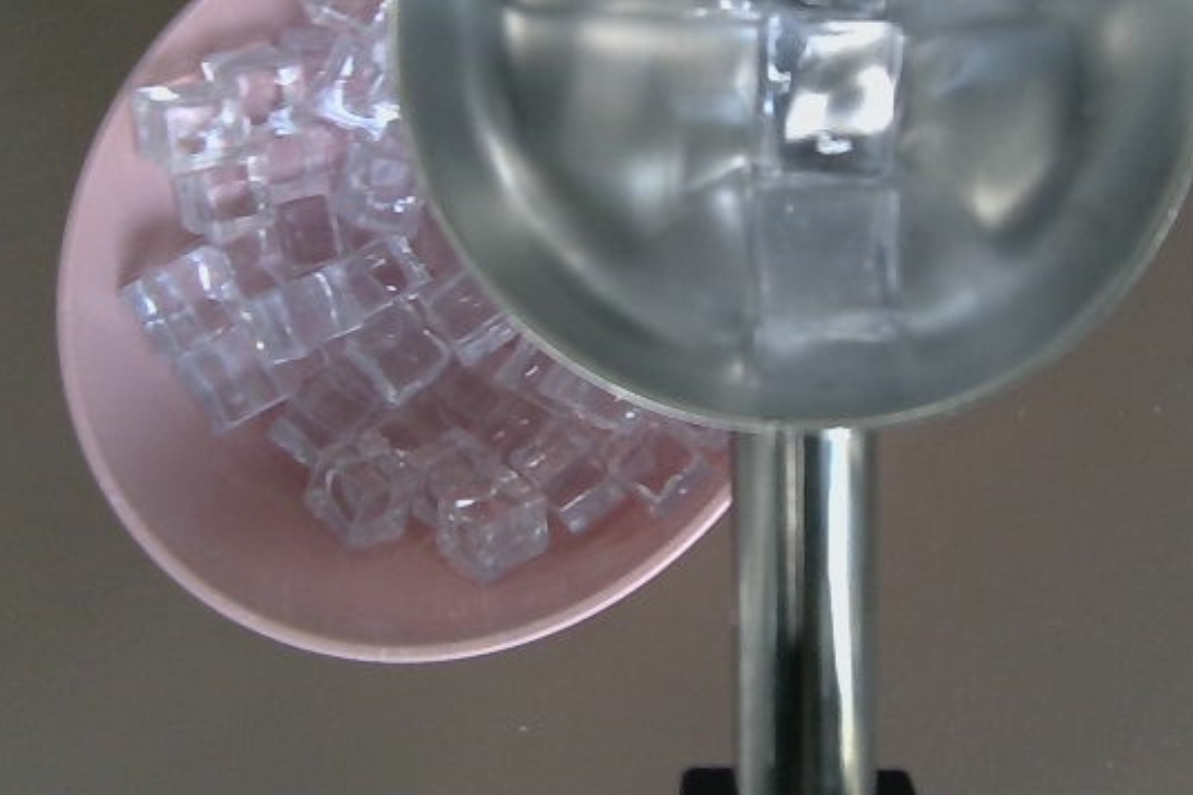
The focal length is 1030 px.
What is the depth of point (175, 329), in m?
0.28
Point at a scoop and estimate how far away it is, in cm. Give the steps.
Location: (581, 39)
Edge pixels: (476, 267), (1140, 267)
Size in the image = 1140 - 476 = 664 px
Physical size ≈ 7.9 cm
Distance from the camera = focal length * physical size / size in the image = 1030 * 7.9 / 664 = 12.3 cm
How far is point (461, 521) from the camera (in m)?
0.29
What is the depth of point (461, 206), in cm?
12.7
